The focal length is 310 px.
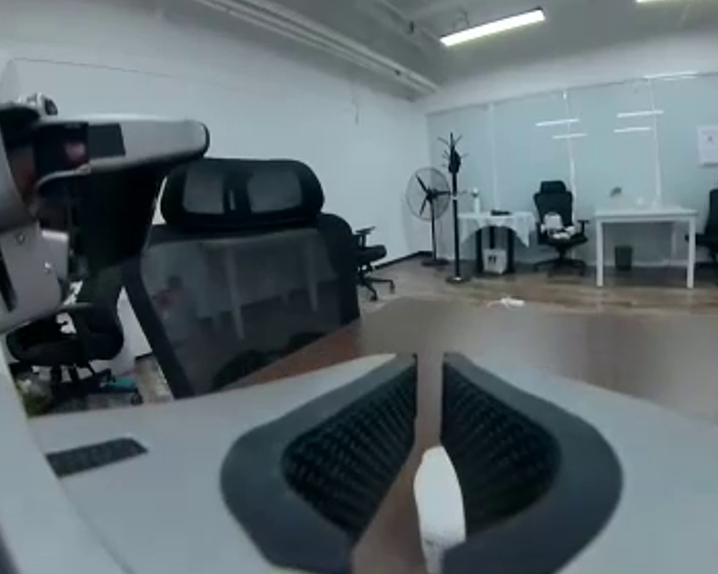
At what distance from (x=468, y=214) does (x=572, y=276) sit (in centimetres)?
138.6

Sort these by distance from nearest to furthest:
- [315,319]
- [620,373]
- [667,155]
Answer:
[620,373]
[315,319]
[667,155]

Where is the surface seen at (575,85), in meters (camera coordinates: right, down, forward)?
(2.542, -2.315, 2.575)

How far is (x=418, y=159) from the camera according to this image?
4.325 metres

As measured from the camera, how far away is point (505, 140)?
3427 mm

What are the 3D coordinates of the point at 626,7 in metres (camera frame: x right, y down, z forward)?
(3.041, -3.118, 1.763)

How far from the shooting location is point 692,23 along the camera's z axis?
132.9cm

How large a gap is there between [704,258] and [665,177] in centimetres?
101.2

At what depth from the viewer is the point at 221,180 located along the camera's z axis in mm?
614

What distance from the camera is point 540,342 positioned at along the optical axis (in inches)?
19.80

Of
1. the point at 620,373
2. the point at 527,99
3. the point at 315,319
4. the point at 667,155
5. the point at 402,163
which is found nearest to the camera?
the point at 620,373

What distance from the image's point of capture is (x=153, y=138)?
0.149 meters

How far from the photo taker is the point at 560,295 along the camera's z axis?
98.70 inches

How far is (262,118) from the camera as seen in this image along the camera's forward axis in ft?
8.808

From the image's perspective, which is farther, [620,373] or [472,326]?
[472,326]

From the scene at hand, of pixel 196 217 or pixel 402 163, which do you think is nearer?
pixel 196 217

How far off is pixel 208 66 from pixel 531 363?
10.242 ft

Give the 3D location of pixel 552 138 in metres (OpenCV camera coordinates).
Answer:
(2.347, -1.735, 2.998)

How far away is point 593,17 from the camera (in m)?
2.086

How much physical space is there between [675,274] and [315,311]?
3.569 m

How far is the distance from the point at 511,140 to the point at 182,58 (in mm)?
3786

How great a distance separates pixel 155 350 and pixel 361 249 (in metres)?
2.828
